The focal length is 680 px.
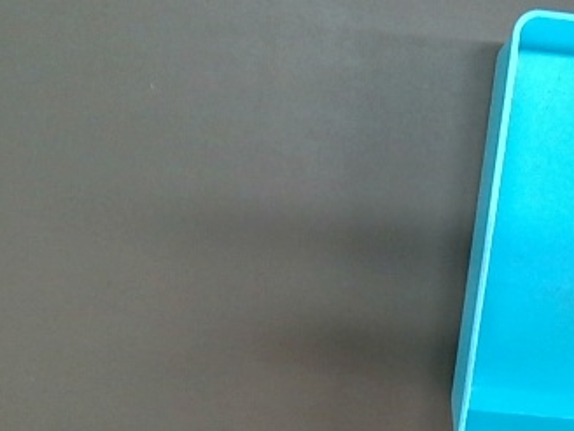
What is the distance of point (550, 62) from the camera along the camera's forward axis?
510 mm

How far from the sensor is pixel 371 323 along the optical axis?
0.555 meters

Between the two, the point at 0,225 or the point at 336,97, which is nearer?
the point at 336,97

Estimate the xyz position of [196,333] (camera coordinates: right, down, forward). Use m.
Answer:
(-0.074, 0.100, 0.573)

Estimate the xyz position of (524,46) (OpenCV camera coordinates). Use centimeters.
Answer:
(18.0, -12.8, 50.6)

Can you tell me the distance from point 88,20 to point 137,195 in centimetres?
13.8

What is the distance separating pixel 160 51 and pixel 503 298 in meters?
0.335

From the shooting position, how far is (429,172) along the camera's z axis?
1.752ft

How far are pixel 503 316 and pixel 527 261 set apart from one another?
4.9 centimetres

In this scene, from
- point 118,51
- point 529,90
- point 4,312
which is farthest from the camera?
point 4,312

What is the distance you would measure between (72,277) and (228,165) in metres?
0.161

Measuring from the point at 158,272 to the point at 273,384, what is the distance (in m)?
0.134

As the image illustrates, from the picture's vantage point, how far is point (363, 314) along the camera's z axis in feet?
1.821

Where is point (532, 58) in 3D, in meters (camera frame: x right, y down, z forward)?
(0.189, -0.120, 0.512)

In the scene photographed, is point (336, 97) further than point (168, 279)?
No

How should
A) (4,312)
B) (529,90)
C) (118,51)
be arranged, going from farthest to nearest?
1. (4,312)
2. (118,51)
3. (529,90)

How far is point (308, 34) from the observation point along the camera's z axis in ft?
1.745

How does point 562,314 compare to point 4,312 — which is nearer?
point 562,314

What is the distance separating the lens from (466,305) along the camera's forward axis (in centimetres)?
52.6

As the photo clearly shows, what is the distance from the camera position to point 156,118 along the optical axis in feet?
1.817

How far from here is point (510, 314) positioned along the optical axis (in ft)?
1.766

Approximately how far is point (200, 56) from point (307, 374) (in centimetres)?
26.9

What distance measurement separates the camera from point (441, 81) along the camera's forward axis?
20.63 inches
